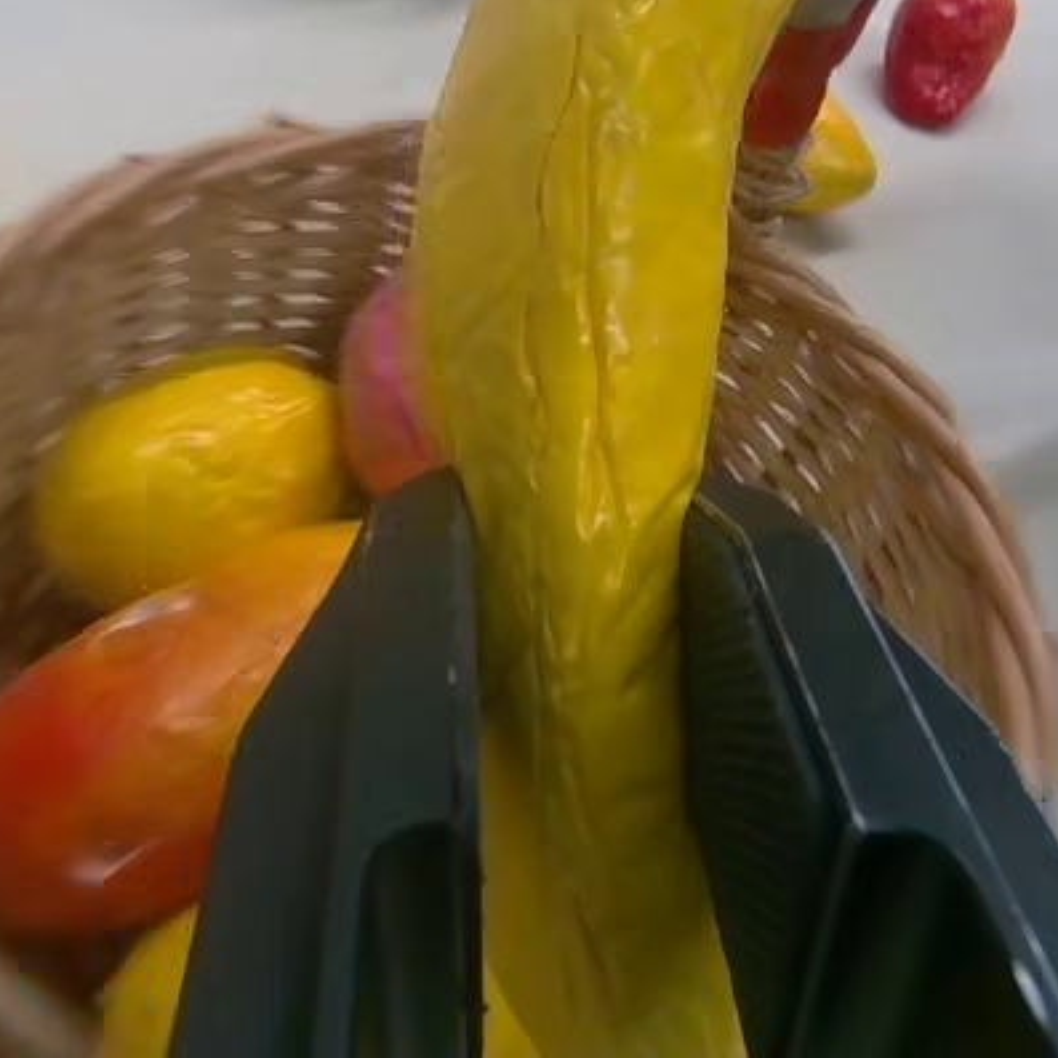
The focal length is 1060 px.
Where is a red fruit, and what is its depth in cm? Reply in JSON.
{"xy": [952, 30], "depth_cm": 43.6}
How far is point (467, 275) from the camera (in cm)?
8.8
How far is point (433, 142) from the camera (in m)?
0.098
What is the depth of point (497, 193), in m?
0.087
